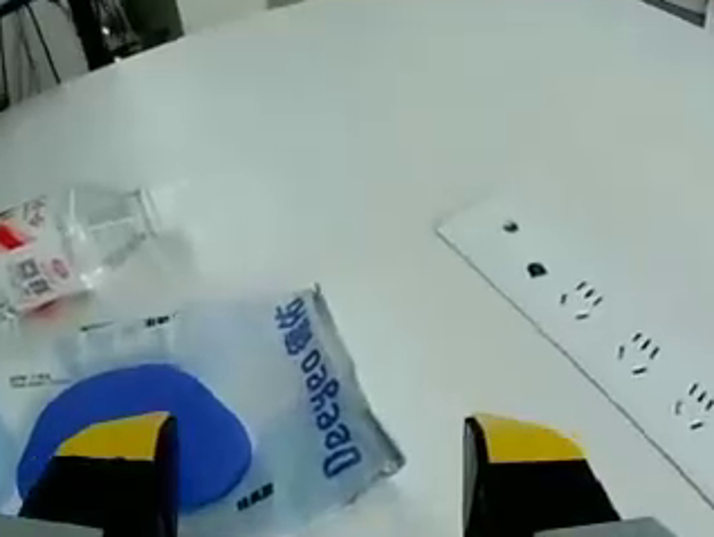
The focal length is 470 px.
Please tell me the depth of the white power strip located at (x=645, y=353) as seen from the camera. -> 20.4 cm.
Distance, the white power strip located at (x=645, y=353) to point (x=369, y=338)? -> 14.1 cm.
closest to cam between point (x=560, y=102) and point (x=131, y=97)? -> Point (x=560, y=102).
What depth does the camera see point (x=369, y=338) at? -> 22.6 cm.
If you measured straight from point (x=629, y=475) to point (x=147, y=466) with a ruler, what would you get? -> 18.6 cm.
